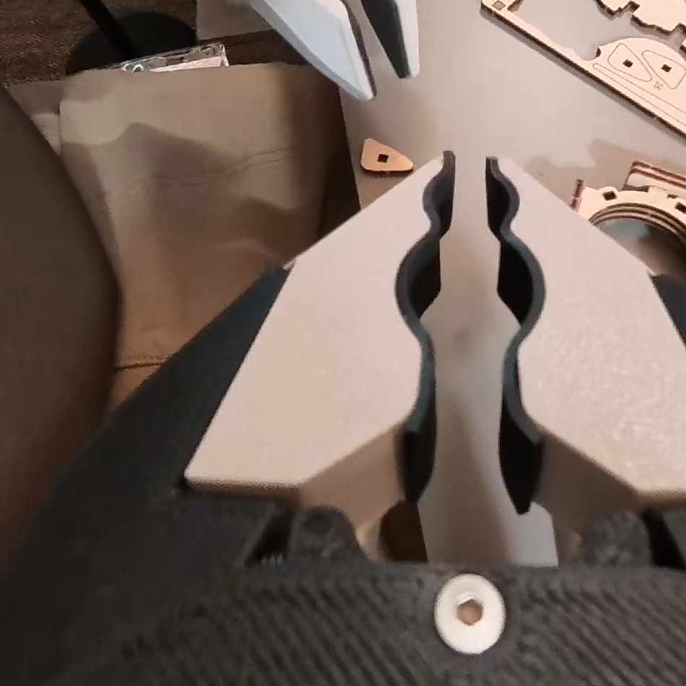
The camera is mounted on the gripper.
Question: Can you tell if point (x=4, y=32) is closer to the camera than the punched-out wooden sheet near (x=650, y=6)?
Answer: No.

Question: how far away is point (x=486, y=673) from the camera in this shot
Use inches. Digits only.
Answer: 2.1

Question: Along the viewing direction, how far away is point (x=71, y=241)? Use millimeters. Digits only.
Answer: 246

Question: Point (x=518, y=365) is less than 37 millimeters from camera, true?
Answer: No.

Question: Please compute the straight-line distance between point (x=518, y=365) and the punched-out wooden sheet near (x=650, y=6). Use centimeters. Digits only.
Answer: 19.7

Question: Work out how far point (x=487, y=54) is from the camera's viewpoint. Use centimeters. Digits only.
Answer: 19.5

